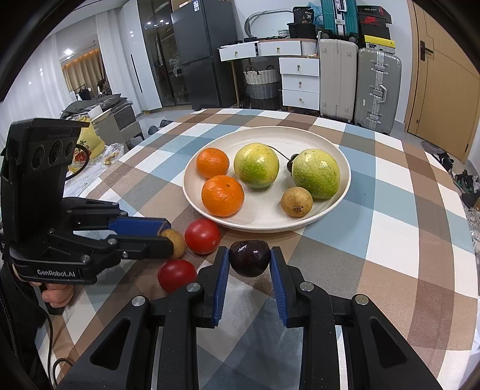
Set the gripper width for the small brown fruit at (296, 202): how wide is it?
Answer:
About 2.9 cm.
How far away does the small brown fruit at (296, 202) sit from the point where this was shot?
Answer:
About 16.0 cm.
I want the one farther from the camera, the dark purple fruit at (250, 258) or the fridge.
Answer:
The fridge.
Estimate depth: the cream plate.
Answer:
About 21.1 cm.
